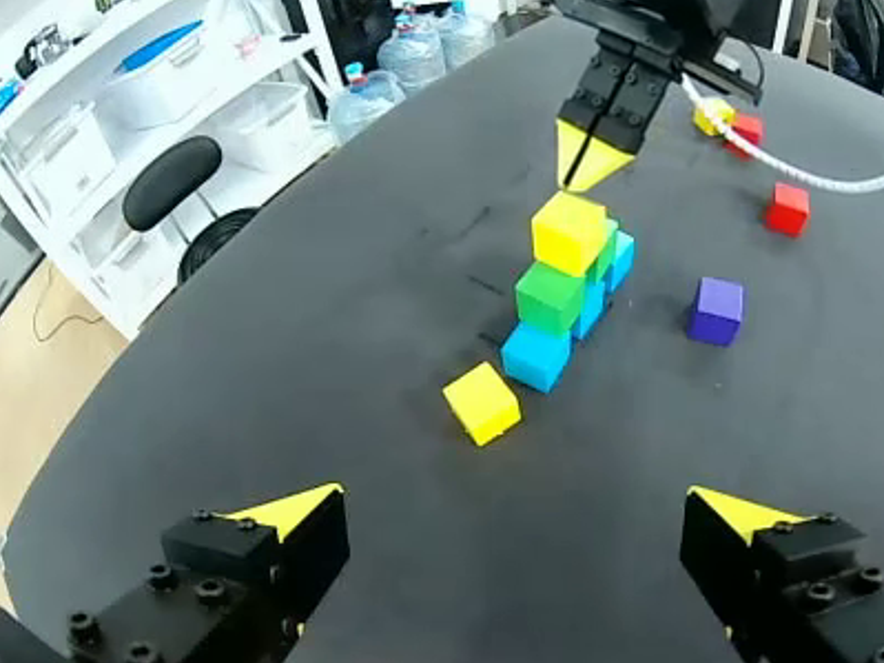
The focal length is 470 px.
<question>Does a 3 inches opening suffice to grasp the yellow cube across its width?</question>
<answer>Yes.</answer>
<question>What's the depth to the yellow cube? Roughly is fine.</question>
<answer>~10 inches.</answer>
